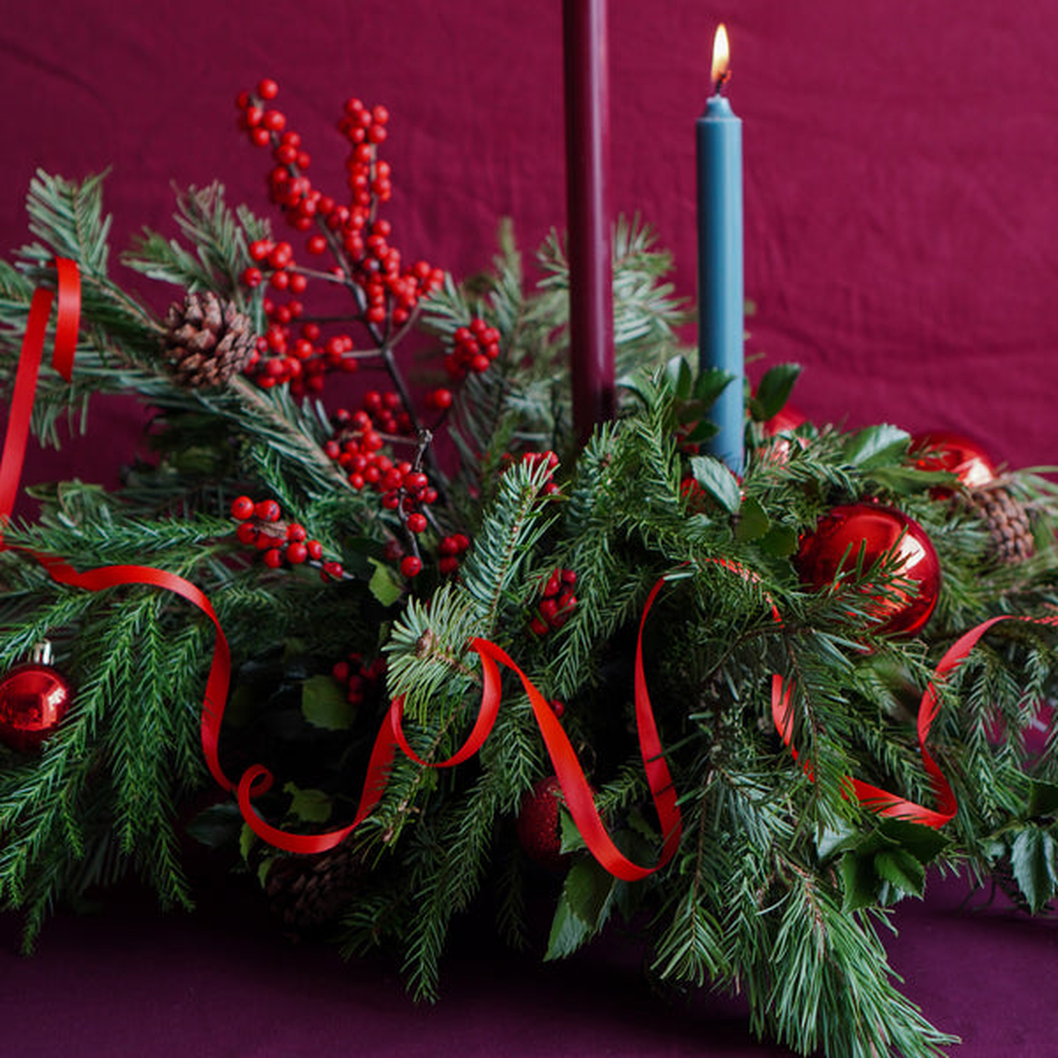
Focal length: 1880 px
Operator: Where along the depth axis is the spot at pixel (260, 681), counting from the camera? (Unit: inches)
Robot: 37.7 inches
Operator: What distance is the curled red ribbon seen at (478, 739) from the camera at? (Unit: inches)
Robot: 32.6 inches
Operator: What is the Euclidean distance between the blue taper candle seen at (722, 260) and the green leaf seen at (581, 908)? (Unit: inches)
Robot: 12.5 inches
